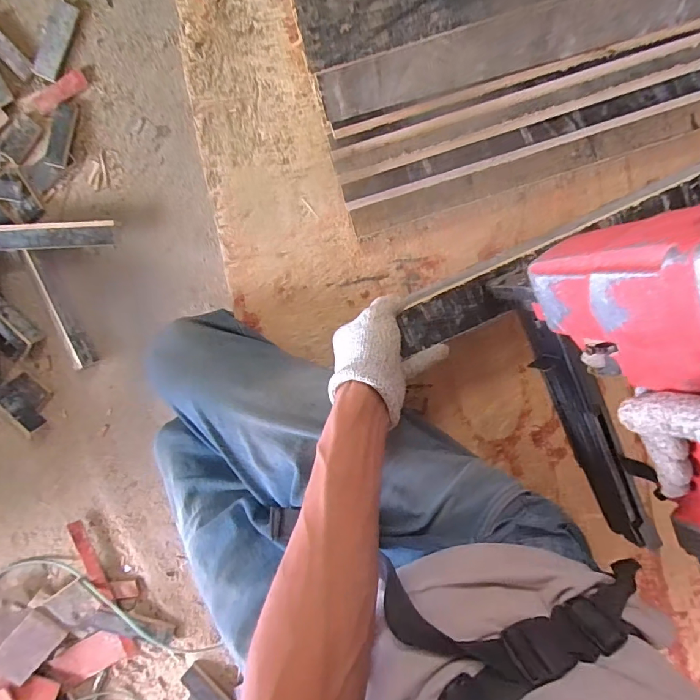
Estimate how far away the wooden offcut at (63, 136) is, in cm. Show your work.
Edge pixels: (69, 103), (55, 168)
Real size ≈ 16.2 cm
Apparent size = √((69 - 55)² + (168 - 103)²) = 66 px
Focal length ≈ 430 px
Distance = focal length × real size / apparent size = 430 × 16.2 / 66 = 105.5 cm
